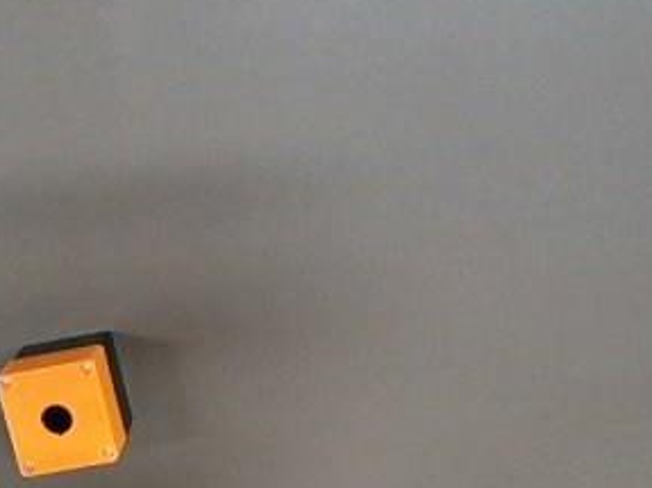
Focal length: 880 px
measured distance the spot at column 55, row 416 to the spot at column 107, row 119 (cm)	21.5
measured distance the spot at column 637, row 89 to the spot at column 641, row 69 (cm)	1.5
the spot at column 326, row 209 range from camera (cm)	64.8
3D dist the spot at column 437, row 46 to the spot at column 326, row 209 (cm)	14.2
